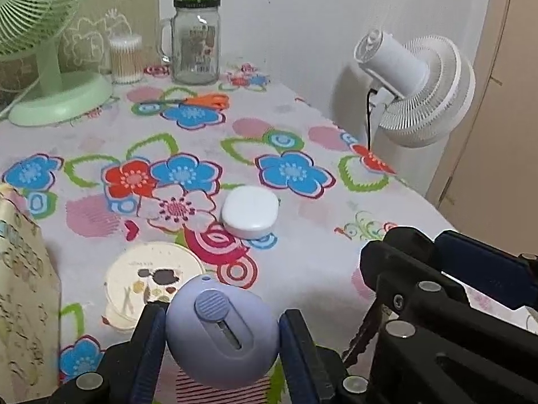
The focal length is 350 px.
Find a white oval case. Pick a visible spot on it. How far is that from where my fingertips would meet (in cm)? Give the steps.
Where the fingertips would meet: pixel (218, 317), depth ≈ 13.1 cm
White oval case: pixel (249, 212), depth ≈ 28.8 cm
Ahead = object depth - fingertip depth = 28.8 - 13.1 = 15.7 cm
Right of the fingertips ≈ 2.6 cm
Down from the fingertips ≈ -4.6 cm
Total distance = √(ahead² + right² + down²) = √(15.7² + 2.6² + (-4.6)²) = 16.6 cm
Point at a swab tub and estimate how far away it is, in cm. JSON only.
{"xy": [125, 59], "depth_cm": 51.8}
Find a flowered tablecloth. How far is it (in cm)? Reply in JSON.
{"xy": [273, 397], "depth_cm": 19.3}
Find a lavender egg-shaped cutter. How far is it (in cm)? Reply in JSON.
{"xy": [222, 338], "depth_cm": 11.1}
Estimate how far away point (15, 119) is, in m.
0.445
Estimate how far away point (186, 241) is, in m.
0.280
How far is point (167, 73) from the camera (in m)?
0.579
